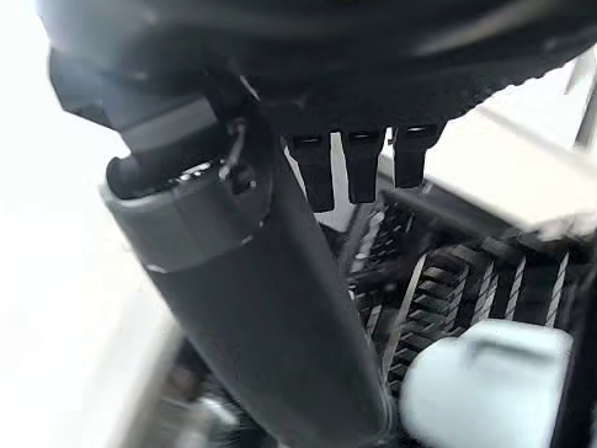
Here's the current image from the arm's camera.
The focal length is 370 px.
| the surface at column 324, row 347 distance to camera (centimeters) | 7.1 |
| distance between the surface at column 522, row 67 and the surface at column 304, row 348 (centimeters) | 5.7 |
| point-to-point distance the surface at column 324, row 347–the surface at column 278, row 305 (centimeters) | 1.6 |
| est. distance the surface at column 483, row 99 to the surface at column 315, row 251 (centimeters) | 3.8 |
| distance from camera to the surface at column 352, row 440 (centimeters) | 8.7 |
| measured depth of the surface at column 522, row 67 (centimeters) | 5.1 |
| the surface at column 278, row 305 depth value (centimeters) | 6.2 |
